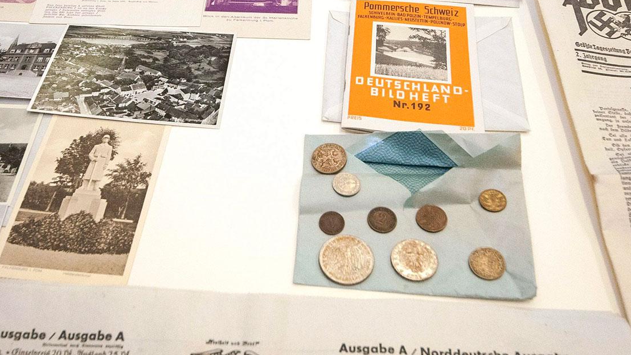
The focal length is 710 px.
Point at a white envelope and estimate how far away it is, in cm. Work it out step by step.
Position in the image: (488, 73)
Edges: (325, 62), (521, 78)
Apparent size = √((521 - 325)² + (78 - 62)²) = 197 px
Real size ≈ 13.5 cm
Distance = focal length × real size / apparent size = 710 × 13.5 / 197 = 48.7 cm
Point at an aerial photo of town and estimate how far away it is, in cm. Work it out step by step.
Position in the image: (137, 74)
Edges: (44, 77), (226, 74)
Apparent size = √((226 - 44)² + (77 - 74)²) = 182 px
Real size ≈ 12.6 cm
Distance = focal length × real size / apparent size = 710 × 12.6 / 182 = 49.2 cm
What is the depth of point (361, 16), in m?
0.516
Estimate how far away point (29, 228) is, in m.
0.424
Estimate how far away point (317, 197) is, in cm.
43.2
